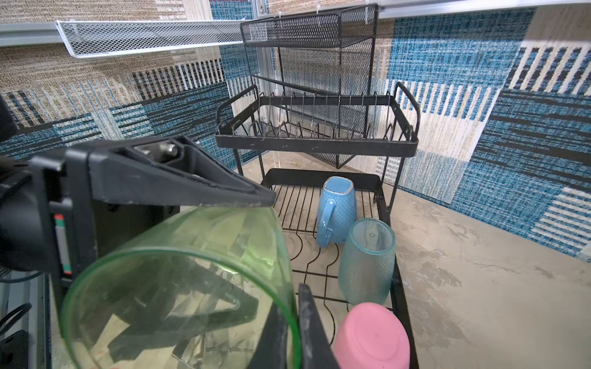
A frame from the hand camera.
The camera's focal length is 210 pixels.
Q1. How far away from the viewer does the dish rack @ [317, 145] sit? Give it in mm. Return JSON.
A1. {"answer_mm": 265}

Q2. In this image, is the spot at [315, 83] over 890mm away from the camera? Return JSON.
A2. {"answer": false}

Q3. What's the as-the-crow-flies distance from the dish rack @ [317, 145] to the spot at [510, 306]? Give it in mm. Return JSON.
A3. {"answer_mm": 393}

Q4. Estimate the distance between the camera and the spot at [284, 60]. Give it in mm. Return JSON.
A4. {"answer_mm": 694}

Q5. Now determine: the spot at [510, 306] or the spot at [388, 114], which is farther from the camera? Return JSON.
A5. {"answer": "spot at [388, 114]"}

